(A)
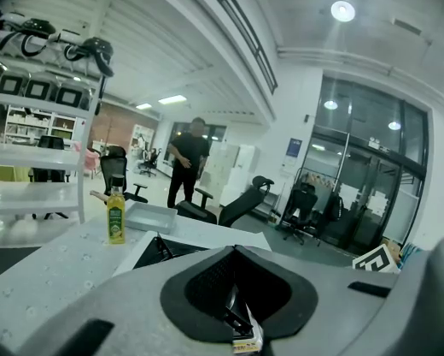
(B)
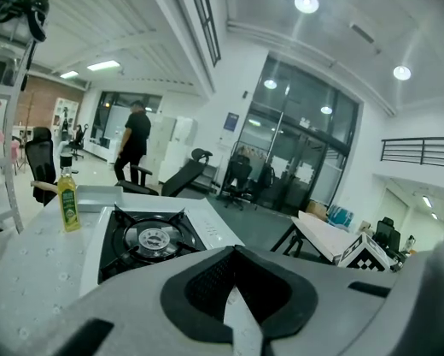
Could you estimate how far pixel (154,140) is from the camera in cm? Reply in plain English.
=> The camera sees pixel (154,140) at a depth of 294 centimeters.
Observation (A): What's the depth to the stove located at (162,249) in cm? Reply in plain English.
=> The stove located at (162,249) is at a depth of 26 centimeters.
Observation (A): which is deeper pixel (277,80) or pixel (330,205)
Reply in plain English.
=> Ranking pixel (277,80) and pixel (330,205) by depth, the farther comes out as pixel (277,80).
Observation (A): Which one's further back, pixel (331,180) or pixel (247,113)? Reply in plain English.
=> Checking pixel (331,180) against pixel (247,113), the farther from the camera turns out to be pixel (247,113).
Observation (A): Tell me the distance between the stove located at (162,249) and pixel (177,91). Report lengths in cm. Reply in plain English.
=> The 3D distance between the stove located at (162,249) and pixel (177,91) comes to 391 centimeters.
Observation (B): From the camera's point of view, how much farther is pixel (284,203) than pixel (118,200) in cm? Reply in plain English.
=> The distance from the camera to pixel (284,203) exceeds that to pixel (118,200) by 299 centimeters.
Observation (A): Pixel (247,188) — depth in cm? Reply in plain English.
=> Pixel (247,188) lies at roughly 306 centimeters from the camera.
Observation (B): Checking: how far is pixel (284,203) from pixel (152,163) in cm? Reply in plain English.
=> Measured in 3D, the distance from pixel (284,203) to pixel (152,163) is 371 centimeters.
